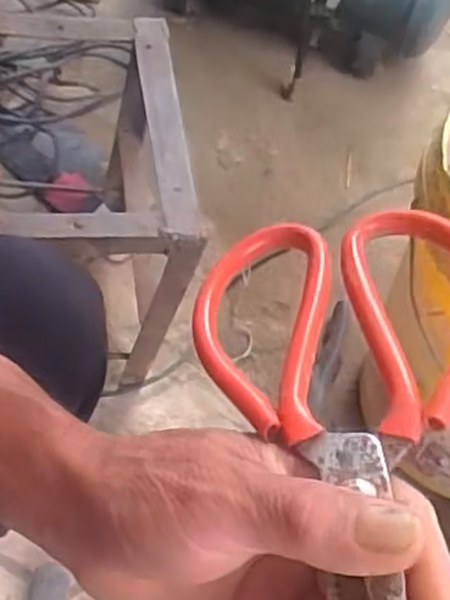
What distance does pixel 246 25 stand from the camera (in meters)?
1.290

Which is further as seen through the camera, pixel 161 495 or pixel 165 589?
pixel 165 589

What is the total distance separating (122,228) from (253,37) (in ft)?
2.426

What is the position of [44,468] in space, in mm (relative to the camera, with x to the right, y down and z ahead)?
(-66, 61, 266)

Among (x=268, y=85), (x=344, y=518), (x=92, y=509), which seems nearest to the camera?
(x=344, y=518)

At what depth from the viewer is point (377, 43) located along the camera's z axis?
122.5cm

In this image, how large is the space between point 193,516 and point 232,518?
12mm

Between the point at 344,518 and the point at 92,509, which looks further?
the point at 92,509

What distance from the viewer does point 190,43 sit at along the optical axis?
4.236ft

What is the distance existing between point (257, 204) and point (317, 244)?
0.851 m

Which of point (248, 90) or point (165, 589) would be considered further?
point (248, 90)

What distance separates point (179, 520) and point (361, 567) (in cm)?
5.4

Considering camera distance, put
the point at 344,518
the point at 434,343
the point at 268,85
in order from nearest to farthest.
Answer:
the point at 344,518, the point at 434,343, the point at 268,85

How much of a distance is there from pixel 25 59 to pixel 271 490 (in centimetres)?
103.5

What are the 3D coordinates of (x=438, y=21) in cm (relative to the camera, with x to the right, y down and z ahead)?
(30.4, -39.8, 122.2)

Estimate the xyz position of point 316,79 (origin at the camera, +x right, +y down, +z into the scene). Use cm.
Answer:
(13.6, -33.4, 126.0)

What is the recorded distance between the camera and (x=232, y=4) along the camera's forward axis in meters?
1.273

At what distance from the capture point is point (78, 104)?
1122 mm

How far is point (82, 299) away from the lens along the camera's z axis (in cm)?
42.9

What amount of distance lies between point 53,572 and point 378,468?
57.7 centimetres

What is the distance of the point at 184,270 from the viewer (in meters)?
0.712

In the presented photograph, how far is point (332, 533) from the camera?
207 millimetres

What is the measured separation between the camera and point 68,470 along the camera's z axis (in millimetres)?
257
